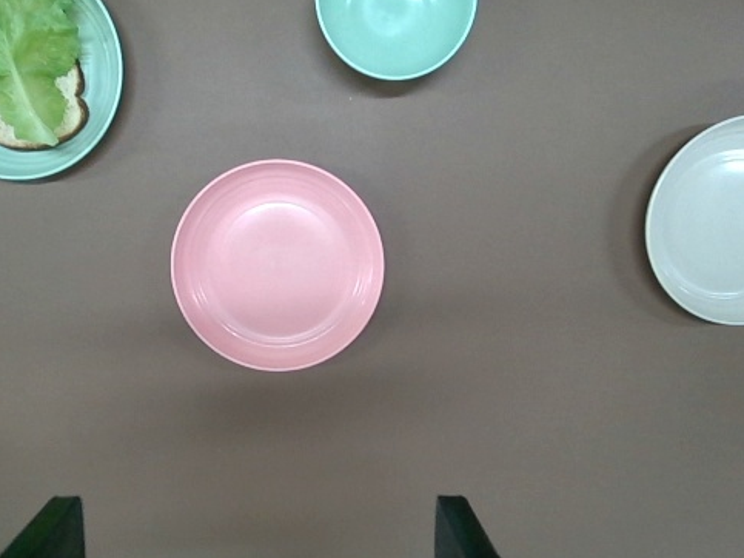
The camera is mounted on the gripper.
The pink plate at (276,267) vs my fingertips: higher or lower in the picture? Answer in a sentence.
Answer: In the picture, the pink plate at (276,267) appears higher than the fingertips.
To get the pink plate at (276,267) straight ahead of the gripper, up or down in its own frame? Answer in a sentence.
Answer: Shift up.
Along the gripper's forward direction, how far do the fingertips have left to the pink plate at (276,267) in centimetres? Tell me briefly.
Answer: Roughly 41.7 centimeters.
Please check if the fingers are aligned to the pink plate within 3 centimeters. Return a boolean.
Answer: False
